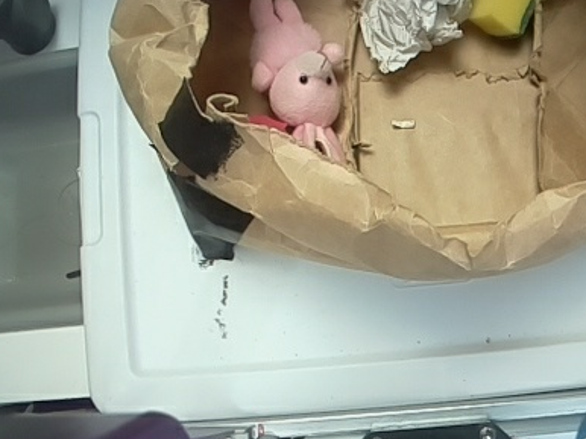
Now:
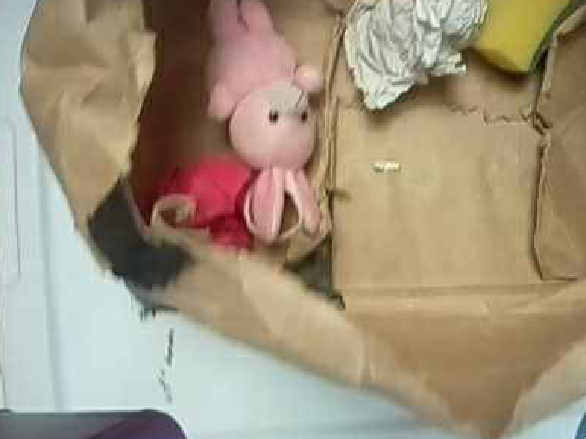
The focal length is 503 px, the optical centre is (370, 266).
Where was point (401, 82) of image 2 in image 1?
[409, 50]
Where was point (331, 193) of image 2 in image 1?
[356, 148]
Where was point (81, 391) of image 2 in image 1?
[149, 333]
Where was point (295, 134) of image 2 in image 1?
[322, 94]
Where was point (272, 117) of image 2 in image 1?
[302, 80]
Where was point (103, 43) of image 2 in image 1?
[171, 10]
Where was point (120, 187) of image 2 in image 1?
[184, 87]
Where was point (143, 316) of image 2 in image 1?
[202, 265]
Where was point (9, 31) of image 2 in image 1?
[95, 41]
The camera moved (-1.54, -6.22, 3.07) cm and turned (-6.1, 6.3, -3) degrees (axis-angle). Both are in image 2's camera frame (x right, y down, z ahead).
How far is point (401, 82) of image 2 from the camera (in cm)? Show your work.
In image 1: (409, 50)
Lens distortion: small
With the camera's turn undone = (409, 50) rotated by (6.1, -6.3, 3) degrees = (367, -15)
Disparity in y = -15 - 82 = -97 px
Pixels from centre = -15 - 266 = -281 px
Depth = (focal length * move down - pixels from centre * move ahead) / disparity = (503 * (-6.22) - (-281) * 3.07) / (-97) = (-3128.66 - (-862.67)) / (-97) = -2265.99 / (-97) = 23.4 cm
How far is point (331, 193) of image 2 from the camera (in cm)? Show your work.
In image 1: (356, 148)
Lens distortion: small
With the camera's turn undone = (356, 148) rotated by (6.1, -6.3, 3) degrees = (307, 86)
Disparity in y = 86 - 193 = -107 px
Pixels from centre = 86 - 266 = -180 px
Depth = (focal length * move down - pixels from centre * move ahead) / disparity = (503 * (-6.22) - (-180) * 3.07) / (-107) = (-3128.66 - (-552.6)) / (-107) = -2576.06 / (-107) = 24.1 cm
